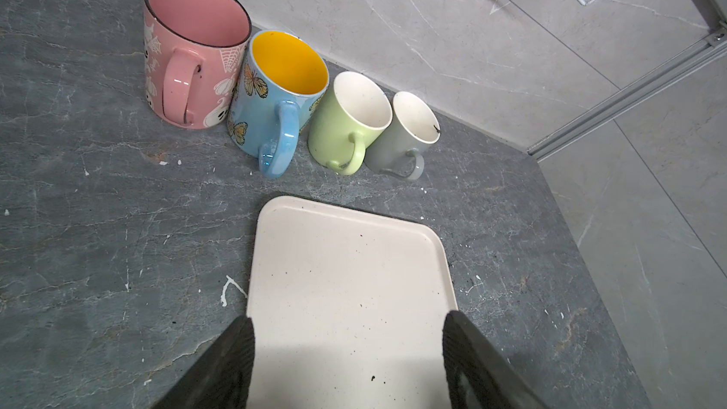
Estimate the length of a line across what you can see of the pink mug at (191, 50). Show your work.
Physical span ~ 8.7 cm
Edge pixels: (144, 51), (244, 50)
Span in the image = sqrt((244 - 144)**2 + (51 - 50)**2) = 100 px
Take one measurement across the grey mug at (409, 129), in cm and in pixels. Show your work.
Physical span ~ 10.9 cm
Edge pixels: (388, 173), (423, 102)
Span in the image = sqrt((423 - 388)**2 + (173 - 102)**2) = 79 px
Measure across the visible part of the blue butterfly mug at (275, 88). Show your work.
Physical span ~ 13.2 cm
Edge pixels: (245, 152), (300, 40)
Span in the image = sqrt((300 - 245)**2 + (152 - 40)**2) = 125 px
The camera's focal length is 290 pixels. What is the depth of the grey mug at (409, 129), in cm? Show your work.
Depth = focal length * physical span / span in the image = 290 * 10.9 / 79 = 40.0 cm
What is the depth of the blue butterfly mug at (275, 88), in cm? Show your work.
Depth = focal length * physical span / span in the image = 290 * 13.2 / 125 = 30.6 cm
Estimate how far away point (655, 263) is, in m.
0.603
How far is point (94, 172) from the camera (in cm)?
26.0
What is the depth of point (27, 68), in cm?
27.3
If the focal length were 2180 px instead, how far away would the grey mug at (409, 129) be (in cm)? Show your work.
Depth = focal length * physical span / span in the image = 2180 * 10.9 / 79 = 300.8 cm
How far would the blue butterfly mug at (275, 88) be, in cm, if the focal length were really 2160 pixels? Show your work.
Depth = focal length * physical span / span in the image = 2160 * 13.2 / 125 = 228.1 cm
